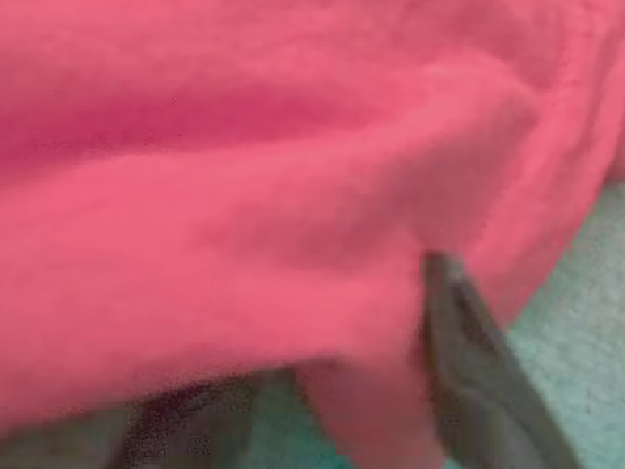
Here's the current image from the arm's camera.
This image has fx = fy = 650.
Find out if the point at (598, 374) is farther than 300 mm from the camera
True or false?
False.
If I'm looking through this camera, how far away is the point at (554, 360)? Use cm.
About 11 cm.
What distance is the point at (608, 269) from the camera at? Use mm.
About 125 mm.
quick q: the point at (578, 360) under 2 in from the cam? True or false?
False.
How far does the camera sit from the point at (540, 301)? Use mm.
About 117 mm.
